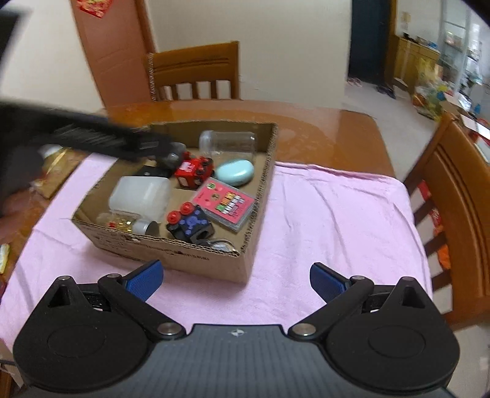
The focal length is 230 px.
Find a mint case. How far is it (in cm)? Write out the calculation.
Pixel: (235, 174)
Opposite edges: (214, 173), (253, 173)
Apparent size = 253 - 214 = 39 px
Actual size ≈ 5.9 cm
Depth = focal length · actual size / apparent size = 230 · 5.9 / 39 = 34.8 cm
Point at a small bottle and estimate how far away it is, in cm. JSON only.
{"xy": [122, 225], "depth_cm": 27.5}
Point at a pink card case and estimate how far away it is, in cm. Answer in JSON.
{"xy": [227, 205], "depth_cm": 30.5}
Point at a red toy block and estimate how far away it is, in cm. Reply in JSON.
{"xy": [194, 171], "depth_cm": 33.9}
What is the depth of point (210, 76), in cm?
74.5
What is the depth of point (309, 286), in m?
0.25
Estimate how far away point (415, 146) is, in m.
1.58
